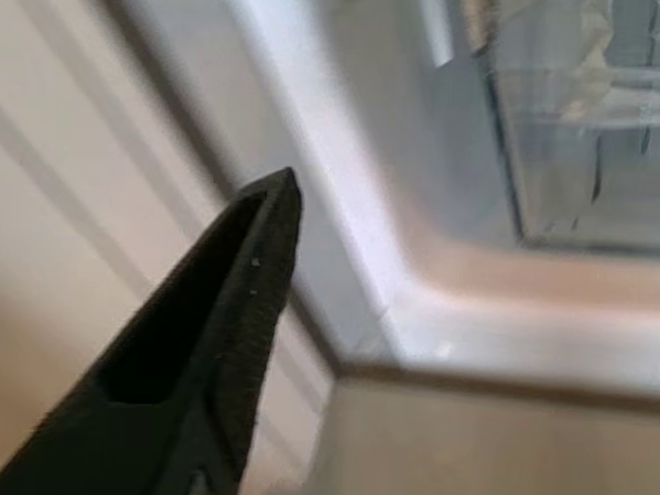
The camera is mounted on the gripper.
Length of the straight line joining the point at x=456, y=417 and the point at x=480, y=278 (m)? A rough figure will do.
0.06 m.
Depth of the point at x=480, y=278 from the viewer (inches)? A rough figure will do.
11 in.
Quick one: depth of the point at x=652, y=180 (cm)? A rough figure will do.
25 cm.
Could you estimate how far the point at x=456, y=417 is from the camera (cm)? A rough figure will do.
29 cm.
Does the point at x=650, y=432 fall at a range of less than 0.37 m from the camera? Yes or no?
Yes.
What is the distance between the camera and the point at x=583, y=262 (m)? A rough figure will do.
0.26 m.
